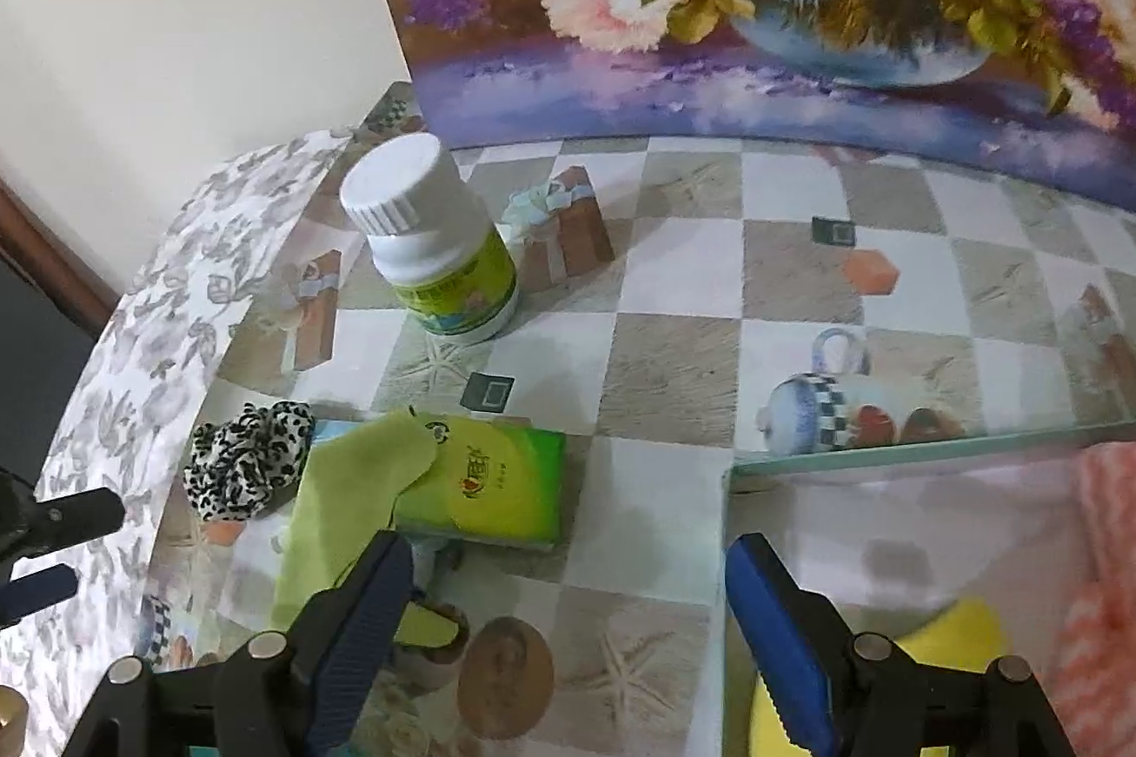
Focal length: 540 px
Please check if the white bottle's width goes beyond 2.6 cm.
a: Yes b: No

a

hey which is further back, the yellow sponge or the white bottle
a: the yellow sponge b: the white bottle

b

